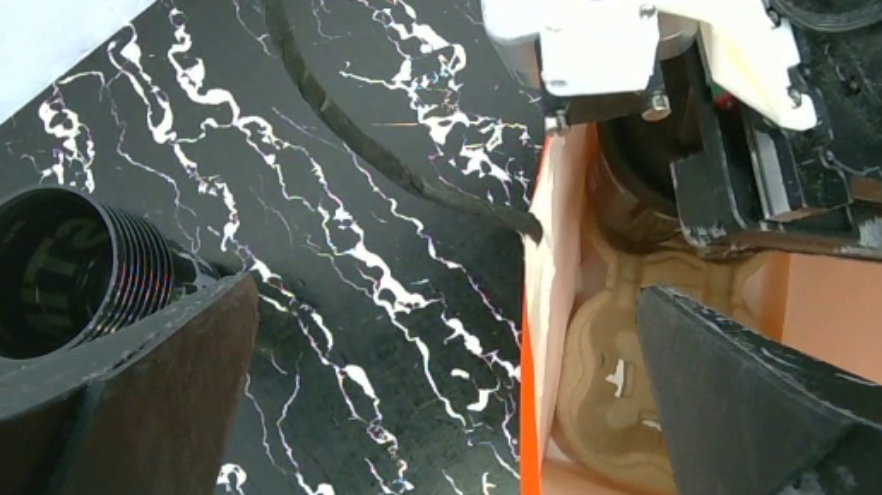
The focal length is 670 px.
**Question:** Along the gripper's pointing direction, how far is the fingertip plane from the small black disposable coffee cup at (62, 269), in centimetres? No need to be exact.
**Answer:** About 14 cm.

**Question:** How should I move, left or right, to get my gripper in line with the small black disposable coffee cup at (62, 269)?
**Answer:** I'm going with left.

